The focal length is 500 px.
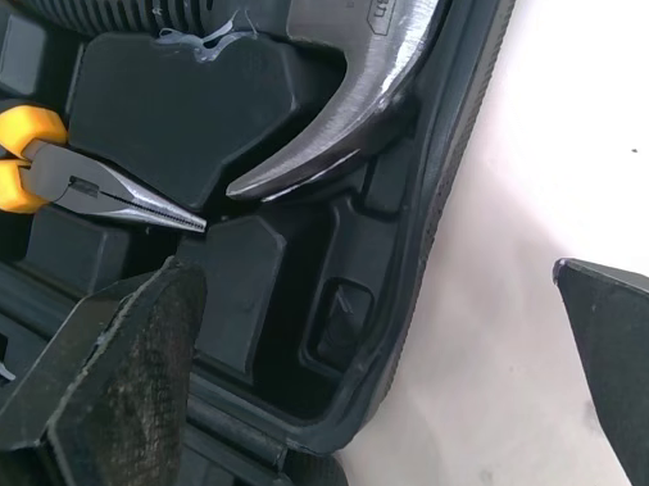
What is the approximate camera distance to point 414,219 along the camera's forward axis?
0.10 m

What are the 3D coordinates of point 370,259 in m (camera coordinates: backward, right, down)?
(-0.119, 0.011, 0.004)

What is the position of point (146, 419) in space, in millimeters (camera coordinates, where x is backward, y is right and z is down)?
(-70, -24, 24)

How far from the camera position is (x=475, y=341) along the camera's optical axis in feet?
0.41

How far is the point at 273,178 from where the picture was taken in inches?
4.56

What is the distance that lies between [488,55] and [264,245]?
0.07m

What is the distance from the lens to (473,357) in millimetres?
126

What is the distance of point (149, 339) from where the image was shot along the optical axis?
70 mm

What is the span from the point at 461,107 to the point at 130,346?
0.07 metres

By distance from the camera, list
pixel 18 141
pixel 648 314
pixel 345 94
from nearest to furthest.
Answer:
pixel 648 314, pixel 345 94, pixel 18 141

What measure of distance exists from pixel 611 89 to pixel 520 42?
0.02 meters

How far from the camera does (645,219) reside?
109 millimetres

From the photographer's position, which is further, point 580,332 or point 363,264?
point 363,264

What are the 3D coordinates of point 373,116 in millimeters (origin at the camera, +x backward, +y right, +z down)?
(-104, 10, -26)

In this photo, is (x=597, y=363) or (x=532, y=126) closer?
(x=597, y=363)

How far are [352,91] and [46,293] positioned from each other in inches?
4.71

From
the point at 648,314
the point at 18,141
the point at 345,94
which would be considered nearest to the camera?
the point at 648,314

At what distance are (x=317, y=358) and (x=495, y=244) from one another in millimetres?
53

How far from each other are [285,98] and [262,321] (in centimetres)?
5.2

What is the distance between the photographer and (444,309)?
13.0cm

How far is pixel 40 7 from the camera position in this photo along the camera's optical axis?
0.16 meters

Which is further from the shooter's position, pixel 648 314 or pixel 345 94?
pixel 345 94

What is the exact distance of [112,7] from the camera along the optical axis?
144mm
